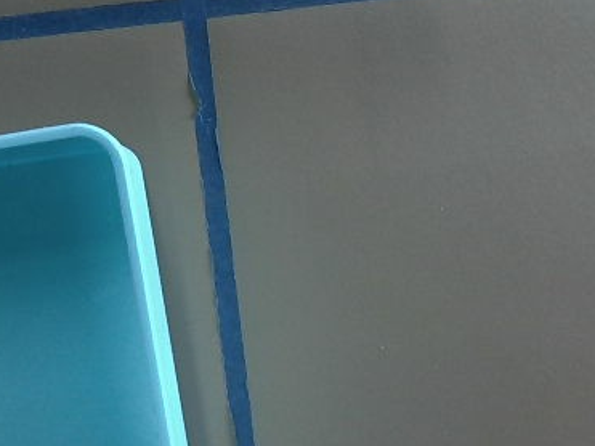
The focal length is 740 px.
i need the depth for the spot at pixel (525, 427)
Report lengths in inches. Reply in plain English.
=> Around 14.2 in.
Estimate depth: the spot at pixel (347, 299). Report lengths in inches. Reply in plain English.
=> Roughly 13.6 in.
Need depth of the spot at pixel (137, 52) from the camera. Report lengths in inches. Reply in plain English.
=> 12.6 in.
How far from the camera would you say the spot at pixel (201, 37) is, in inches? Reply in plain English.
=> The depth is 12.7 in.
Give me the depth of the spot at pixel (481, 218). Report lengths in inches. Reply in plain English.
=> That's 13.6 in.
